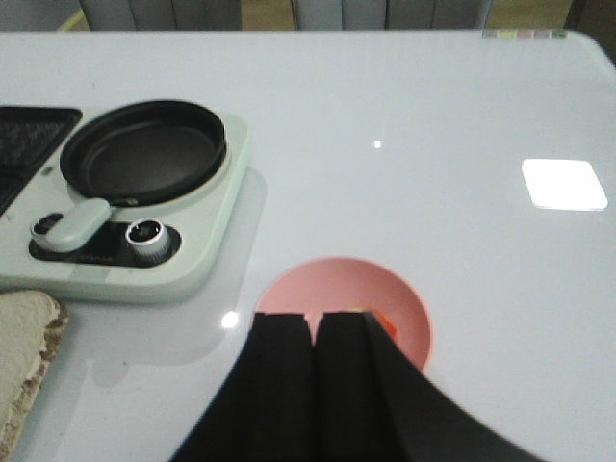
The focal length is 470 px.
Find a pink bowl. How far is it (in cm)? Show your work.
Position in the image: (328, 284)
Endpoints: (272, 282), (430, 324)
Apparent span = √((430 − 272)² + (324 − 282)²) = 163 px
Physical span ≈ 12.6 cm
Depth = focal length × physical span / apparent span = 470 × 12.6 / 163 = 36.3 cm
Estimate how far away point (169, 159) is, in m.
0.505
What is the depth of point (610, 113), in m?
0.623
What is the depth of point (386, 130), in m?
0.618
